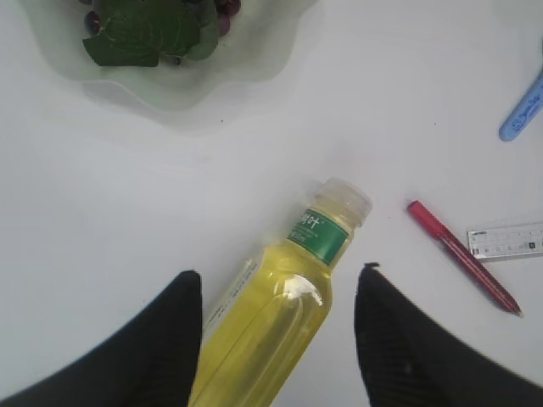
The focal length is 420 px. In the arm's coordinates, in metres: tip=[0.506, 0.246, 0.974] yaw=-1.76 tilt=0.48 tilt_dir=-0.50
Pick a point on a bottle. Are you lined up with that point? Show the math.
Bottle: at (259, 331)
Spot straight below the gripper: (232, 252)
Error right in the image ≈ 0.015 m
Error up in the image ≈ -0.048 m
Image right, in the arm's axes = (cos(yaw), sin(yaw)) = (cos(-1.76), sin(-1.76)) = (-0.188, -0.982)
Image up, in the arm's axes = (-sin(yaw), cos(yaw)) = (0.982, -0.188)
Move = error right · image right + error up · image up = 0.015 · (-0.188, -0.982) + (-0.048) · (0.982, -0.188) = (-0.050, -0.006) m
Target = tip + move = (0.506, 0.246) + (-0.050, -0.006) = (0.456, 0.240) m
Length of the move = √((-0.050)² + (-0.006)²) = 0.050 m
Lined up (within 0.02 m)? 0.050 ≥ 0.02, so no
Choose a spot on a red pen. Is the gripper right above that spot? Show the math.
Red pen: at (472, 266)
Spot straight below the gripper: (232, 252)
Error right in the image ≈ 0.198 m
Error up in the image ≈ -0.010 m
Image right, in the arm's axes = (cos(yaw), sin(yaw)) = (cos(-1.76), sin(-1.76)) = (-0.188, -0.982)
Image up, in the arm's axes = (-sin(yaw), cos(yaw)) = (0.982, -0.188)
Move = error right · image right + error up · image up = 0.198 · (-0.188, -0.982) + (-0.010) · (0.982, -0.188) = (-0.047, -0.193) m
Target = tip + move = (0.506, 0.246) + (-0.047, -0.193) = (0.459, 0.053) m
Length of the move = √((-0.047)² + (-0.193)²) = 0.199 m
Lined up (within 0.02 m)? 0.199 ≥ 0.02, so no
